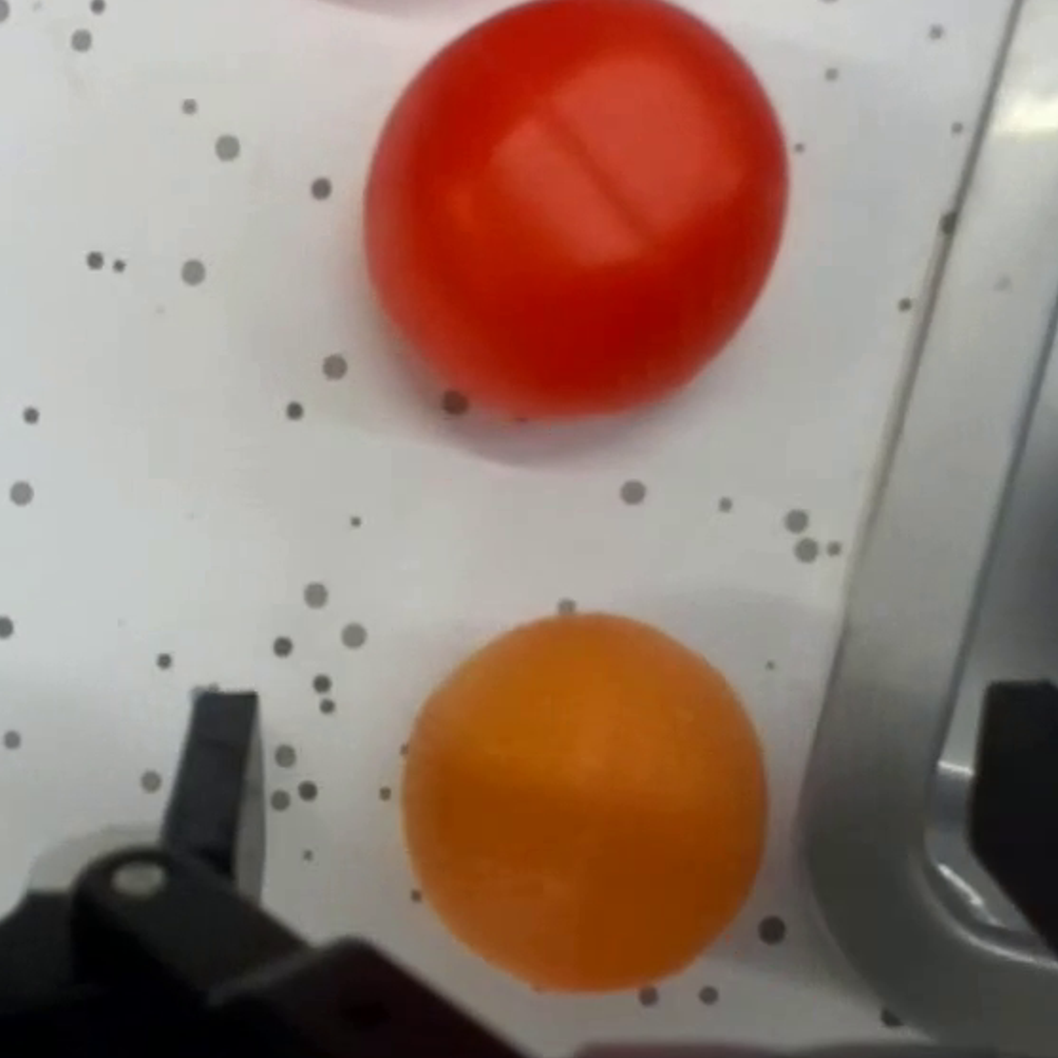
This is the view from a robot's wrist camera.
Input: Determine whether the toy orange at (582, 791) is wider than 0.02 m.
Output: yes
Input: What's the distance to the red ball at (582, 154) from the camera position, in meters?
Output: Its depth is about 0.144 m.
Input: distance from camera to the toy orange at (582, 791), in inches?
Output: I'd estimate 5.7 in.
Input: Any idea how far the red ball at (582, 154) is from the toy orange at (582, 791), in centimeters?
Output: Somewhere around 6.6 cm.
